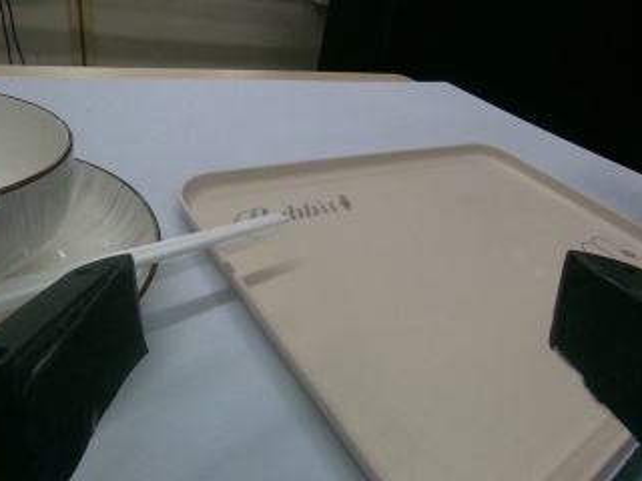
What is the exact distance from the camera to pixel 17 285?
0.523 ft

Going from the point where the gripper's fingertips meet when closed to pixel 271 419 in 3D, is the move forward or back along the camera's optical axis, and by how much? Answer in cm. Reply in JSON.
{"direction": "forward", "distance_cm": 6.8}

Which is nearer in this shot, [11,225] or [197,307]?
[11,225]

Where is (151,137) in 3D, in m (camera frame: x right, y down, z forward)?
(-0.141, -0.086, 0.353)

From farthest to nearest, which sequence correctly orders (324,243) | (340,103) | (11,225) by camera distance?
(340,103) → (324,243) → (11,225)

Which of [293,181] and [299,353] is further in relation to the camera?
[293,181]

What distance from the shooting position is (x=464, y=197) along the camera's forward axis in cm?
39.3

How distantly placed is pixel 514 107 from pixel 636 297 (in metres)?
1.13

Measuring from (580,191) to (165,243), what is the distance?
41.4 cm

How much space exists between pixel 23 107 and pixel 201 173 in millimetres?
117

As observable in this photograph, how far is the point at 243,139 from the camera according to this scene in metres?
0.39

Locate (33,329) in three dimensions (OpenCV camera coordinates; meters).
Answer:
(-0.041, 0.013, 0.059)

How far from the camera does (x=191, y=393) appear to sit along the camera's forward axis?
0.18 m

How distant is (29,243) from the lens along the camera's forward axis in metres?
0.17

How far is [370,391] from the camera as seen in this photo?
0.662ft

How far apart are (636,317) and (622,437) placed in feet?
0.60

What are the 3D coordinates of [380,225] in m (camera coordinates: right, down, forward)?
(0.043, -0.011, 0.322)

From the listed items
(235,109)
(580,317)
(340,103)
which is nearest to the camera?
(580,317)

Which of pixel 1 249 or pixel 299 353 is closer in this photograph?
pixel 1 249

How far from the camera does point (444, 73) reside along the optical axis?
1223 mm

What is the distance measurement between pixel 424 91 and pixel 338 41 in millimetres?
901

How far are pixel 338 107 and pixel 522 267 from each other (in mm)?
299

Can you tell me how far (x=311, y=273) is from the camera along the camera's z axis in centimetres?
25.9

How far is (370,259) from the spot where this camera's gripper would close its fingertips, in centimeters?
17.3

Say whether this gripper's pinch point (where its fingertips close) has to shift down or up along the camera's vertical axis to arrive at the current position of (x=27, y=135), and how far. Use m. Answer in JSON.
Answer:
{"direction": "up", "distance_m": 0.057}

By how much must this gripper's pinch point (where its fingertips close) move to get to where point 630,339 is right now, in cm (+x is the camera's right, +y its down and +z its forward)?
(4.5, 1.0, -4.0)

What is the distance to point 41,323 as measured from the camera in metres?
0.06
